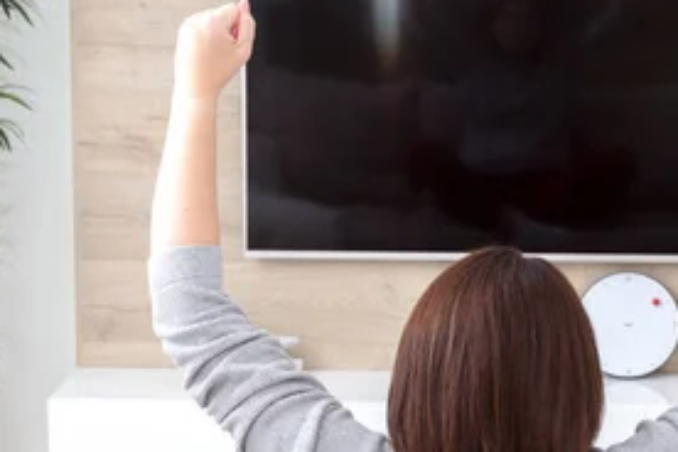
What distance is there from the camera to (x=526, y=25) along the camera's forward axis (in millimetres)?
4499

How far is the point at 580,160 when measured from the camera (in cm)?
453

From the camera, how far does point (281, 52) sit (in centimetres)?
456

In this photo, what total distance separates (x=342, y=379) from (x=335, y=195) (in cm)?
46

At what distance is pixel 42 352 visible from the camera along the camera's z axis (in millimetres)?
4817

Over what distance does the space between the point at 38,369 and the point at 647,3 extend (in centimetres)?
182

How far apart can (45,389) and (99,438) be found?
17.7 inches

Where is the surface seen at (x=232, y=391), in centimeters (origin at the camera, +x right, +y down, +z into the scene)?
(-11, 17, 190)

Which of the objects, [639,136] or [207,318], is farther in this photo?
[639,136]

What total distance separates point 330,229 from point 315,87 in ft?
1.17

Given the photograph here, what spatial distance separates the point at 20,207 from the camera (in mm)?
4762

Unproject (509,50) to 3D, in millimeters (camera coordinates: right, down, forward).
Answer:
(418, -431, 4509)

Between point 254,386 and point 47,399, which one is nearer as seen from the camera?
point 254,386

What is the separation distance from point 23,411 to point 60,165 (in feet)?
2.14

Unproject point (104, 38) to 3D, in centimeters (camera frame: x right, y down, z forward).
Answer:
(-58, -47, 466)

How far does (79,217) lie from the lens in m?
4.72

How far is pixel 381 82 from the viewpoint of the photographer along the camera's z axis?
454cm

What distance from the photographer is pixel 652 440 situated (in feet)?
6.00

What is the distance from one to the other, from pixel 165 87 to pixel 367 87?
1.70 feet

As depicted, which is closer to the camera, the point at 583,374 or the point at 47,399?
the point at 583,374

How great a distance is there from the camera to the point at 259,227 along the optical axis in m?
4.63
